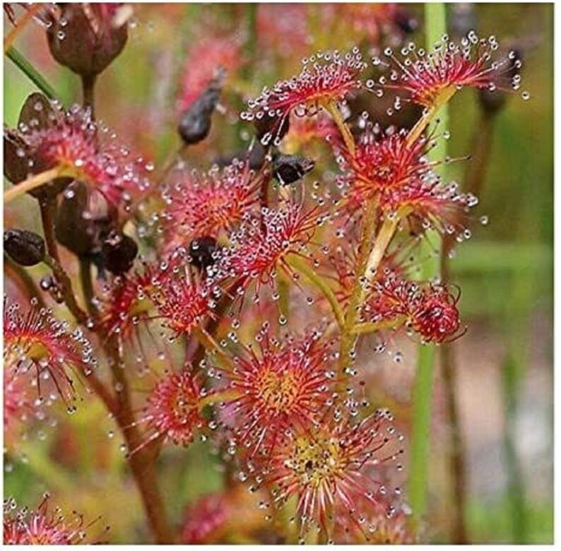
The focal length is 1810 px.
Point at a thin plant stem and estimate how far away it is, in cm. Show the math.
Pixel: (425, 352)
Opposite edges: (418, 522), (436, 3)
Apparent size = √((436 - 418)² + (522 - 3)²) = 519 px
Actual size ≈ 3.2 cm
Depth = focal length × actual size / apparent size = 1810 × 3.2 / 519 = 11.2 cm
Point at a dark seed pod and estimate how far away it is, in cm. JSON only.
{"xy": [87, 36], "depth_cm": 10.1}
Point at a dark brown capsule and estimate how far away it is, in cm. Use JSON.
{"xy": [200, 114], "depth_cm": 10.8}
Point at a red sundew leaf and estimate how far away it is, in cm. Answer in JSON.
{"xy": [332, 467], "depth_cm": 9.1}
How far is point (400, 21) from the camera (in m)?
0.13
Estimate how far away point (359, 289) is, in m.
0.09
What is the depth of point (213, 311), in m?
0.09
